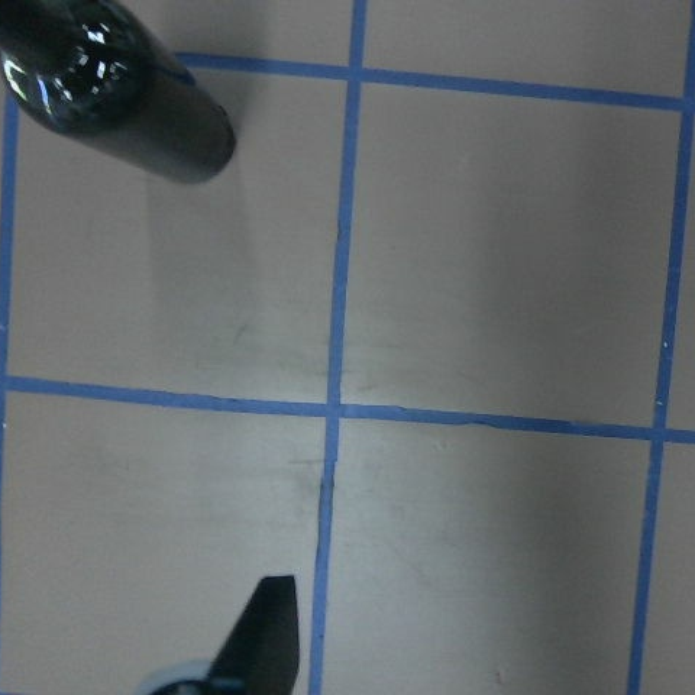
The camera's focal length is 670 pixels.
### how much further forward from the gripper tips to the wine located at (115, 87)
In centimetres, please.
17.3 cm

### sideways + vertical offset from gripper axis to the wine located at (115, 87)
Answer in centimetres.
left 16.8 cm, up 16.4 cm

